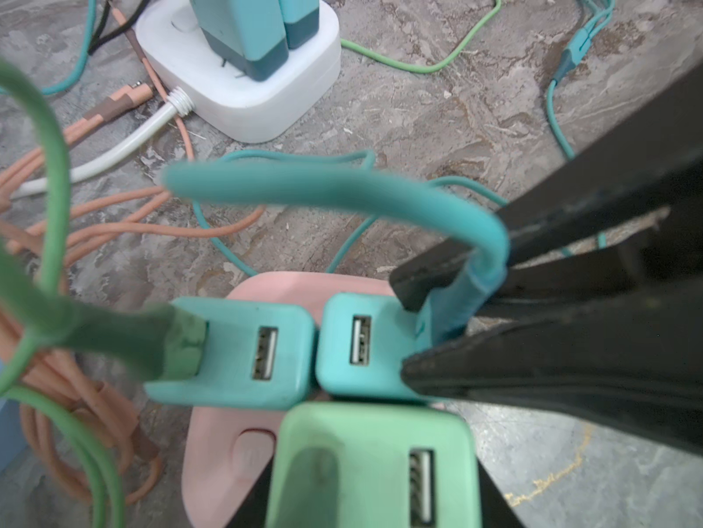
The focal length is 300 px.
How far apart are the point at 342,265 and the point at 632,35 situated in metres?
0.301

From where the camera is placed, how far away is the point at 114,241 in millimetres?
170

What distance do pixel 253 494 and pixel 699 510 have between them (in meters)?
0.211

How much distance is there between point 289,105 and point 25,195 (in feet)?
0.480

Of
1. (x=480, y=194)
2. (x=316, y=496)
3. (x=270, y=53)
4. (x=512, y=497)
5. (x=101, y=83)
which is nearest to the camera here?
(x=316, y=496)

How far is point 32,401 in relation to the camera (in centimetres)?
10.2

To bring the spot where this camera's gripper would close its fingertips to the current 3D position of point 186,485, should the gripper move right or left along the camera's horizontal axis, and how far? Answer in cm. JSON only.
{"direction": "left", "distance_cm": 6.4}

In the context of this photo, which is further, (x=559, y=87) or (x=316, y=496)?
(x=559, y=87)

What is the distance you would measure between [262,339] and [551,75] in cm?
26.8

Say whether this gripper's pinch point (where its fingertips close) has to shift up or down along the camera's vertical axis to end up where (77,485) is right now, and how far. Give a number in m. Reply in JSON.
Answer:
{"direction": "down", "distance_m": 0.034}

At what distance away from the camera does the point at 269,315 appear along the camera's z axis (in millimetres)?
78

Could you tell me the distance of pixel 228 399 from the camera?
72mm

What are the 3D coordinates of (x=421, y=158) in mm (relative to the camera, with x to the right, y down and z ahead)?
(46, -63, 190)

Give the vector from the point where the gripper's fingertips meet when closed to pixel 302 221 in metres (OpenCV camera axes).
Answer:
(-0.034, -0.075, 0.082)

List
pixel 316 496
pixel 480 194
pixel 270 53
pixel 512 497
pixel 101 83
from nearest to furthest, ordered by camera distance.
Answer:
pixel 316 496 → pixel 512 497 → pixel 270 53 → pixel 480 194 → pixel 101 83

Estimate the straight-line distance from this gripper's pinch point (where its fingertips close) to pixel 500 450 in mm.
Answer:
87

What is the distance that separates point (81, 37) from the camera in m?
0.217

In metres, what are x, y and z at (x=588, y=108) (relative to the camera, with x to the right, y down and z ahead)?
(0.173, -0.106, 0.206)

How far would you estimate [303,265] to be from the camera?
0.166m

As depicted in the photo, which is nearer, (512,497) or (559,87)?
(512,497)

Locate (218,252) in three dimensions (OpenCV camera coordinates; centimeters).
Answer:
(-7.2, -0.6, 16.8)

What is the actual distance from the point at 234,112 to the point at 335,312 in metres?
0.137

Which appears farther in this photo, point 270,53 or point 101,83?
point 101,83

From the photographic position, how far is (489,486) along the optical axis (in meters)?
0.061

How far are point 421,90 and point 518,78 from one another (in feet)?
0.250

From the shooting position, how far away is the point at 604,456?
0.136 meters

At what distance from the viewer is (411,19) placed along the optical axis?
230 millimetres
